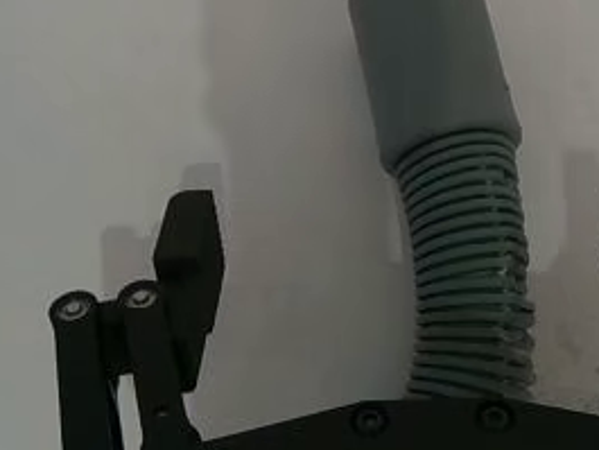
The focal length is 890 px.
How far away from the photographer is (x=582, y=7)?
0.568 ft

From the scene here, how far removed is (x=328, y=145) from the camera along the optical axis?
0.17m

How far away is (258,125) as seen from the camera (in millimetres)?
173

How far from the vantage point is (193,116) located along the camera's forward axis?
6.84 inches

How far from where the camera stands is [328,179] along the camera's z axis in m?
0.17

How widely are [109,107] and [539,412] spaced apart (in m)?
0.10

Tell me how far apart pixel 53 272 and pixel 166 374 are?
0.04 meters

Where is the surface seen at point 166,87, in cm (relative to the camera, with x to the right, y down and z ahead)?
(-2.6, -2.7, 17.5)

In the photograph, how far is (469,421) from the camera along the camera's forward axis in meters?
0.12

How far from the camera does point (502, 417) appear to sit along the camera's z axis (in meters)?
0.12

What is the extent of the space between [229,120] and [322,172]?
0.82 inches

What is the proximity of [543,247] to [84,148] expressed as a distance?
0.292 feet

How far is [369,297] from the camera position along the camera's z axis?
0.16 meters

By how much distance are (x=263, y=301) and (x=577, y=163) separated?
0.07 metres

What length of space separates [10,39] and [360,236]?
8.0 cm

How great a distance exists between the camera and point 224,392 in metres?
0.16

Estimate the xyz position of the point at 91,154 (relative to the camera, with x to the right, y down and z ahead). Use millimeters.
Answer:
(-39, -14, 174)

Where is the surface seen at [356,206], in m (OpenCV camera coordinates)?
(0.011, -0.004, 0.168)
